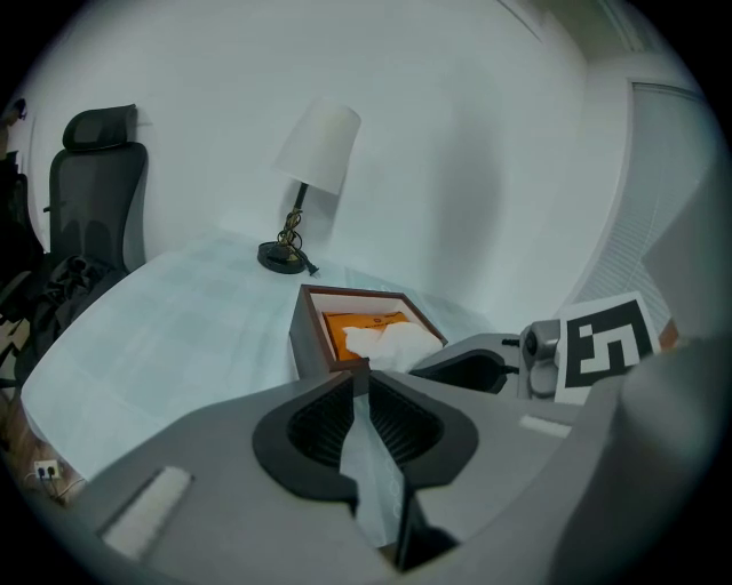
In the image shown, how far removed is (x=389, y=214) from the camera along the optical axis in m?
0.495

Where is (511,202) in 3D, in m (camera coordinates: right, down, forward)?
(0.567, -0.342, 0.506)

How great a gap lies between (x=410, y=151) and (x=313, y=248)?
0.406 meters

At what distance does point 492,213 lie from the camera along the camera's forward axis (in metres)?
0.524

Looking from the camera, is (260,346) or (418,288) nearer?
(260,346)

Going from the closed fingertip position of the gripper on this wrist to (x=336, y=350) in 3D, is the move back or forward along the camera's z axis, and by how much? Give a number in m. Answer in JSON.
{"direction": "forward", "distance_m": 0.058}

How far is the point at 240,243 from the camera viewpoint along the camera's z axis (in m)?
0.402

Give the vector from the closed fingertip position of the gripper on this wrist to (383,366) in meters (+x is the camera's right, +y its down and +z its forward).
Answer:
(0.011, 0.023, 0.057)

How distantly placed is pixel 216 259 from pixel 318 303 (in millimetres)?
289

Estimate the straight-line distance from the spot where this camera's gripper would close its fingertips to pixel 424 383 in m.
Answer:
0.036

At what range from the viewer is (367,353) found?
0.167m

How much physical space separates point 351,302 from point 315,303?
2.25 inches

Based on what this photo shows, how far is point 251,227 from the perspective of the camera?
44.9 centimetres

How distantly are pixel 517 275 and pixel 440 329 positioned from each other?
0.571 meters

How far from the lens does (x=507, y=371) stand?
0.111m

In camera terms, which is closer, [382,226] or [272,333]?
[272,333]

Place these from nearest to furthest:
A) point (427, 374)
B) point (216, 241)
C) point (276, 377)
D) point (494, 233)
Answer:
point (427, 374) < point (276, 377) < point (216, 241) < point (494, 233)

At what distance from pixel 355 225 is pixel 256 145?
0.366 meters

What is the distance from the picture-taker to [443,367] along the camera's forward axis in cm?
15.0

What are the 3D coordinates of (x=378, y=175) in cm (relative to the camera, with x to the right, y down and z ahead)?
(3.6, -32.7, 43.3)

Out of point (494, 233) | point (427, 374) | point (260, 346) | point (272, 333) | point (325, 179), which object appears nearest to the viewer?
point (427, 374)

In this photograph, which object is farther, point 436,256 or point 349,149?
point 436,256

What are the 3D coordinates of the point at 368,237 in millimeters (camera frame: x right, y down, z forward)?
(11, -168, 523)

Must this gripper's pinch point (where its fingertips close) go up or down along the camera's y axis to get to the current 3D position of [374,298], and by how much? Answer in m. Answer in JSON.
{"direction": "up", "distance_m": 0.040}

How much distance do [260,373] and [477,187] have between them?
742mm

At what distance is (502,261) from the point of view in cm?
63.9

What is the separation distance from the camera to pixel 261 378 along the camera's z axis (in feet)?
0.588
